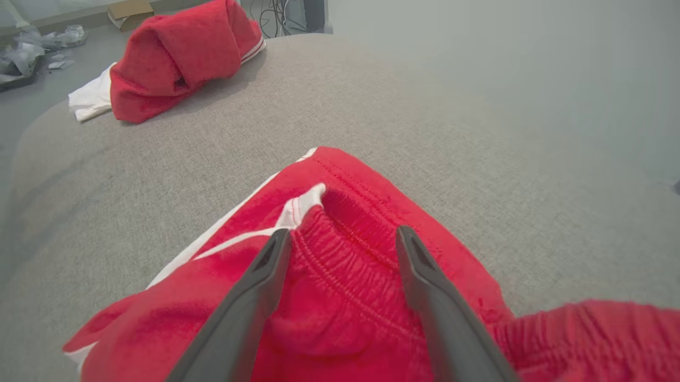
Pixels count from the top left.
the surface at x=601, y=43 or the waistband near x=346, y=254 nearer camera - The waistband near x=346, y=254
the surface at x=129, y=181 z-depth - 19.5 cm
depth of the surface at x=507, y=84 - 51.4 cm
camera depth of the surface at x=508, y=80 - 51.1 cm
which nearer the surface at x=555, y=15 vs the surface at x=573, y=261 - The surface at x=573, y=261
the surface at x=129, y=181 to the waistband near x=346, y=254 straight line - 18.7 cm
